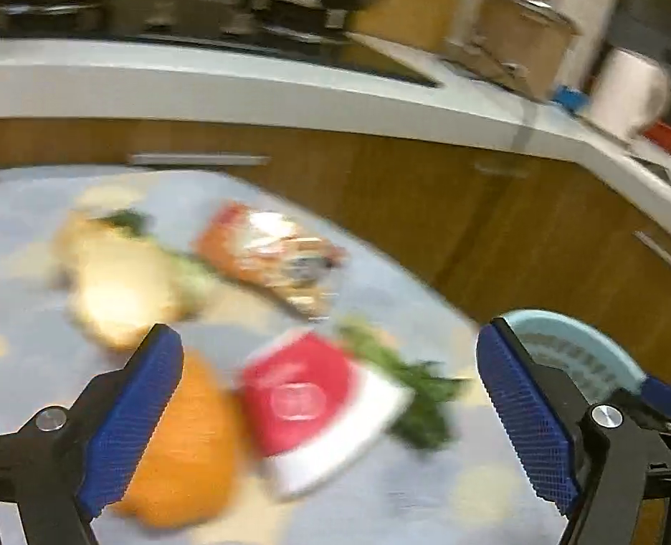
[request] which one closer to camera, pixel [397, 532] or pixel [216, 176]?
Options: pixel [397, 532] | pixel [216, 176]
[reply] pixel [397, 532]
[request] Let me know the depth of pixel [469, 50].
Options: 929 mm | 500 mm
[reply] 929 mm
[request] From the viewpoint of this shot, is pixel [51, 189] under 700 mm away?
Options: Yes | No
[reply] Yes
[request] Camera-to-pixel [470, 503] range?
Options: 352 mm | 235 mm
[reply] 235 mm
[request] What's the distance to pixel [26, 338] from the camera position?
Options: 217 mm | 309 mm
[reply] 217 mm
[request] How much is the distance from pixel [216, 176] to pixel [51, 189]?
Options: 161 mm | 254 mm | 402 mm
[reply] 161 mm
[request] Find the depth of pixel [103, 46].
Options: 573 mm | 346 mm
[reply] 346 mm
